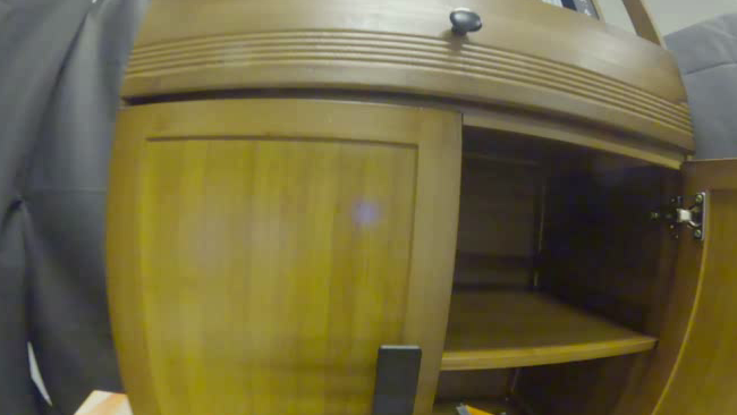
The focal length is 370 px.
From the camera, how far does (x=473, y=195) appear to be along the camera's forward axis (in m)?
0.643

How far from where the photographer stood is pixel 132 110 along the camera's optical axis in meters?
0.258

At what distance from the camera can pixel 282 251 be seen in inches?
10.55

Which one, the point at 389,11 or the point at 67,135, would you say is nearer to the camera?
the point at 389,11

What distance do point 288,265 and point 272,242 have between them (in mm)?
24

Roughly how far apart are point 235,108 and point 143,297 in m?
0.195

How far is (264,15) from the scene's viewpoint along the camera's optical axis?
274 millimetres

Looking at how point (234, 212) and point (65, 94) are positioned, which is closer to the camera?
point (234, 212)

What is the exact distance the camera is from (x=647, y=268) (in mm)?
338

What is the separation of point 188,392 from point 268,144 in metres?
0.258

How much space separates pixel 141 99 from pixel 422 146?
0.248 meters

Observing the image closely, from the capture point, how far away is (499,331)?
1.182ft

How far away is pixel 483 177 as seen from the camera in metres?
0.646

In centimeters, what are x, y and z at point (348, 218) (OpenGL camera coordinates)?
(-1.5, -0.9, -27.2)

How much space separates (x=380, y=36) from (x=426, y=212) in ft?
0.563

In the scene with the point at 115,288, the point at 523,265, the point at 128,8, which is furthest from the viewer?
the point at 128,8

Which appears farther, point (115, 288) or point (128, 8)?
point (128, 8)

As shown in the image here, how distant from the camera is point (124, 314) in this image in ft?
0.829

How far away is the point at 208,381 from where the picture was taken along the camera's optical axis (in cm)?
26.0

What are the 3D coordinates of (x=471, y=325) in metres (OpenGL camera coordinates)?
(0.119, -0.151, -0.381)

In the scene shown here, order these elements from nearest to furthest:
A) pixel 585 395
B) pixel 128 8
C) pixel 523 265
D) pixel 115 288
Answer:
pixel 115 288
pixel 585 395
pixel 523 265
pixel 128 8

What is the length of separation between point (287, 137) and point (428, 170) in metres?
0.111

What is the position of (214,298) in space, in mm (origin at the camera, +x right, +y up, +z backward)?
(-123, -81, -262)
